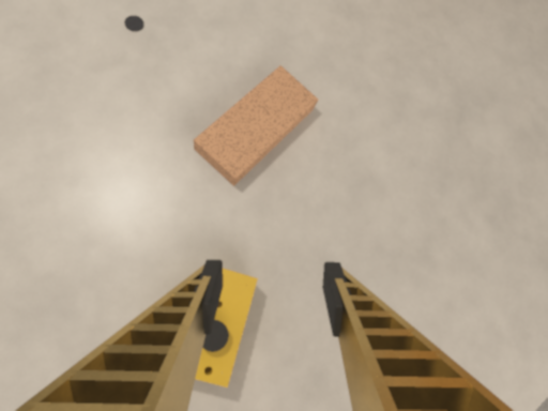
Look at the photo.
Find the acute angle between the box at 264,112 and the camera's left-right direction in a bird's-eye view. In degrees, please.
about 48 degrees
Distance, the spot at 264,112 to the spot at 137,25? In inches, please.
about 7.3 in
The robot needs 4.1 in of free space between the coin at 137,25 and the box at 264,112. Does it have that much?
yes
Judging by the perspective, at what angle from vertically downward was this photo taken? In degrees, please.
about 20 degrees
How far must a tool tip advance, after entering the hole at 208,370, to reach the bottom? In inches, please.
about 0.5 in
